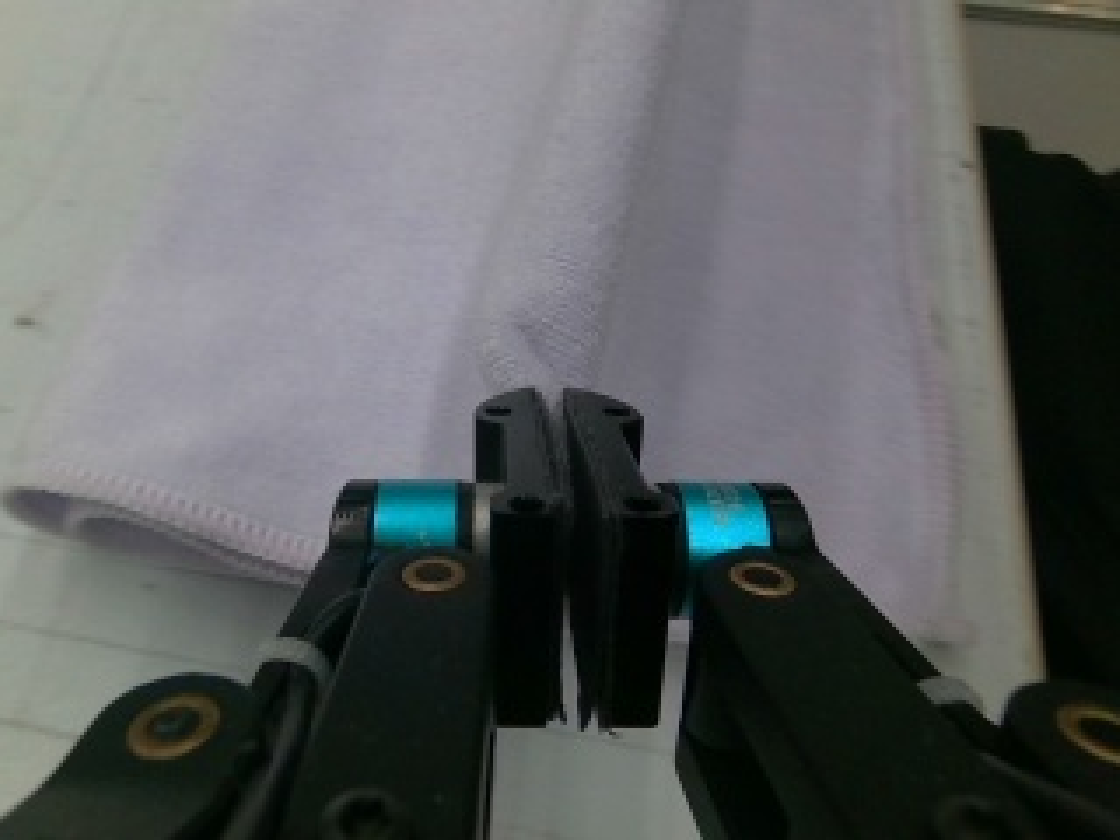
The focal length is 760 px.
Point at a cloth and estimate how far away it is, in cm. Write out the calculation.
Position in the image: (694, 292)
Endpoints: (96, 318), (929, 318)
Apparent size = 929 - 96 = 833 px
Physical size ~ 22.5 cm
Distance from the camera = focal length * physical size / apparent size = 760 * 22.5 / 833 = 20.5 cm
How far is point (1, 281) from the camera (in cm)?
21.5
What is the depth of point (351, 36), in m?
0.25
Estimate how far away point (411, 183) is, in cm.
22.1
